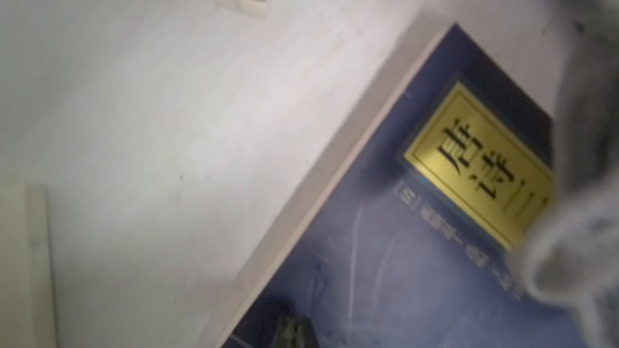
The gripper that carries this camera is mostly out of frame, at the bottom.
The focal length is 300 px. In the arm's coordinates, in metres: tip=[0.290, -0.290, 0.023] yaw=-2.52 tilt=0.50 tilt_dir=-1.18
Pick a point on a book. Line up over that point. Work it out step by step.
Book: pixel (427, 186)
Going straight down, the gripper lands at: (294, 315)
Gap right in the image: about 0.049 m
Gap up in the image: about 0.042 m
Image right, in the arm's axes = (cos(yaw), sin(yaw)) = (cos(-2.52), sin(-2.52)) = (-0.813, -0.582)
Image up, in the arm's axes = (-sin(yaw), cos(yaw)) = (0.582, -0.813)
Move = gap right * image right + gap up * image up = 0.049 * (-0.813, -0.582) + 0.042 * (0.582, -0.813) = (-0.015, -0.063) m
Goal = tip + move = (0.290, -0.290) + (-0.015, -0.063) = (0.275, -0.353) m
Length of the move = sqrt((-0.015)^2 + (-0.063)^2) = 0.065 m
Lined up to begin with (within 0.02 m)? 0.065 >= 0.02, so no
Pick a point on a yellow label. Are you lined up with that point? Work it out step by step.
Yellow label: pixel (469, 155)
Going straight down, the gripper lands at: (294, 315)
Gap right in the image: about 0.063 m
Gap up in the image: about 0.053 m
Image right, in the arm's axes = (cos(yaw), sin(yaw)) = (cos(-2.52), sin(-2.52)) = (-0.813, -0.582)
Image up, in the arm's axes = (-sin(yaw), cos(yaw)) = (0.582, -0.813)
Move = gap right * image right + gap up * image up = 0.063 * (-0.813, -0.582) + 0.053 * (0.582, -0.813) = (-0.020, -0.080) m
Goal = tip + move = (0.290, -0.290) + (-0.020, -0.080) = (0.270, -0.370) m
Length of the move = sqrt((-0.020)^2 + (-0.080)^2) = 0.082 m
Lined up (within 0.02 m)? 0.082 >= 0.02, so no
